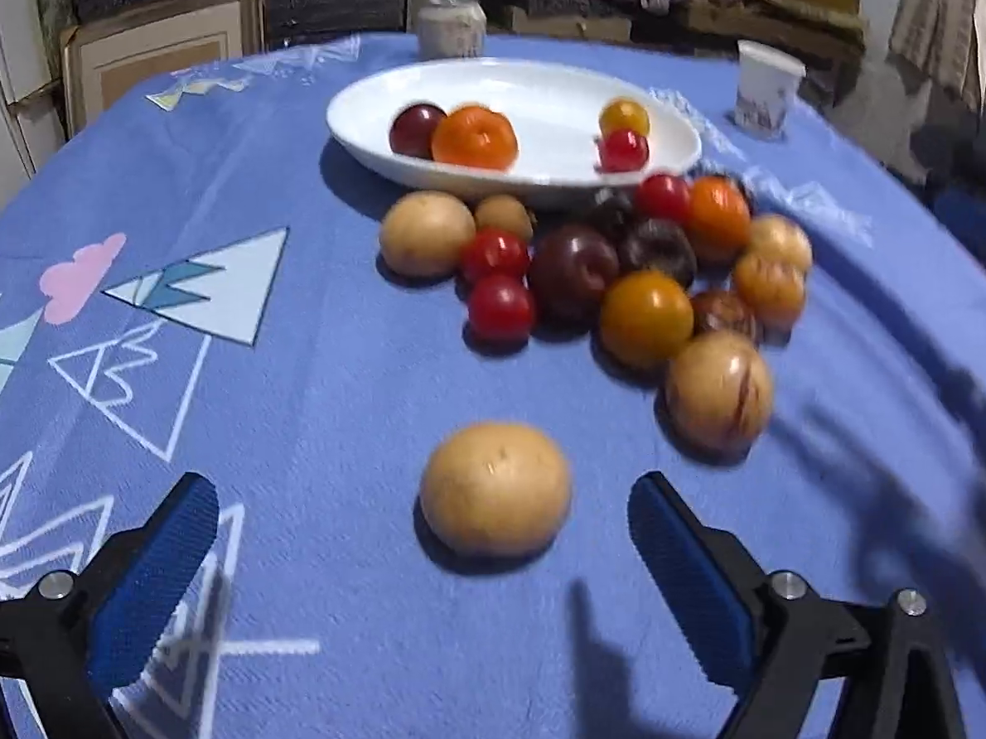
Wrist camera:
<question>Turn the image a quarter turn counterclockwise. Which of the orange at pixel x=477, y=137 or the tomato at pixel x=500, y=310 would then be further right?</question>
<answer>The tomato.</answer>
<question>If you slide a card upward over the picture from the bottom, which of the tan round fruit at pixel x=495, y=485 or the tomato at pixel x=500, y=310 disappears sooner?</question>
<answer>The tan round fruit.</answer>
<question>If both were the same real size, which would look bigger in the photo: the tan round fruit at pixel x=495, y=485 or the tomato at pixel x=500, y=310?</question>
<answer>The tan round fruit.</answer>
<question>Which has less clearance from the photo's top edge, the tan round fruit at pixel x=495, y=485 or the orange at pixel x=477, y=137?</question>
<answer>The orange.</answer>
